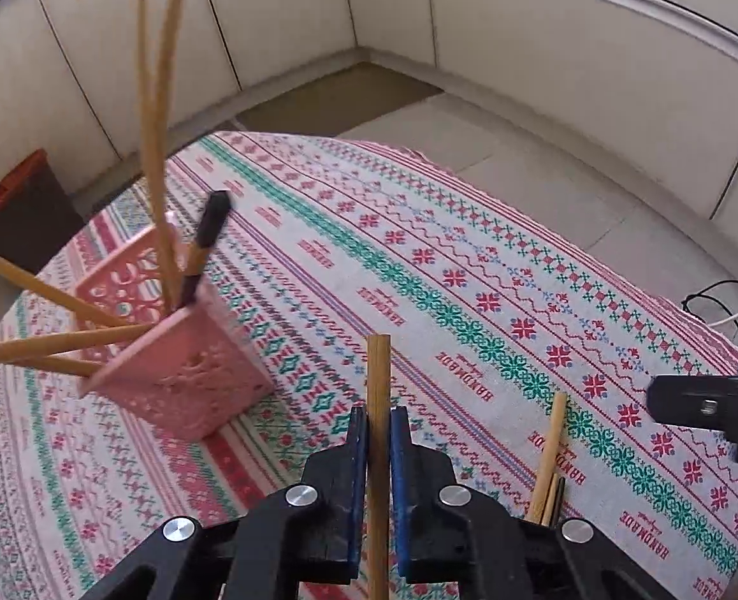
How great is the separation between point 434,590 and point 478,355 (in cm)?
13.4

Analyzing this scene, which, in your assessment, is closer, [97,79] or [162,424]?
[162,424]

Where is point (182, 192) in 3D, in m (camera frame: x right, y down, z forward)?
(-0.197, -0.115, 0.371)

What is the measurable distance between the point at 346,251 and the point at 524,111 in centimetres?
71.5

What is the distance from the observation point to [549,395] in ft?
0.655

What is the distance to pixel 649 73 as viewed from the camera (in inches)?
16.71

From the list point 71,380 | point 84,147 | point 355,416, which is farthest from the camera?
point 84,147

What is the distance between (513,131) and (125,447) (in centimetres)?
92.0

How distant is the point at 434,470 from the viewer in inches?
3.54

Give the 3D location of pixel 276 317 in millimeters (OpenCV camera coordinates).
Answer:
(-63, 11, 262)

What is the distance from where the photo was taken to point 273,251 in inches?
11.85

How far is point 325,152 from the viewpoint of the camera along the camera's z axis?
380mm

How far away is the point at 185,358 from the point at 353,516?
0.395 feet

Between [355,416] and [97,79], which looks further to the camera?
[97,79]

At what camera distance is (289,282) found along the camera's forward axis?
0.278 meters

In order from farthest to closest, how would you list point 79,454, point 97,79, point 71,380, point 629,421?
point 97,79 → point 71,380 → point 79,454 → point 629,421

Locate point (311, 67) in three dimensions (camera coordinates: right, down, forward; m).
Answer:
(-0.187, -0.739, 1.084)

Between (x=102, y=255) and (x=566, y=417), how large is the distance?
430 mm

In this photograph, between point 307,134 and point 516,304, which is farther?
point 307,134

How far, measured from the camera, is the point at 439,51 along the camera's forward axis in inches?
32.61

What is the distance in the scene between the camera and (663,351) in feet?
0.649

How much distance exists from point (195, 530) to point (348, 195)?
297 mm

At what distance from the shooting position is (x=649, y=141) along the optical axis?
19.92 inches
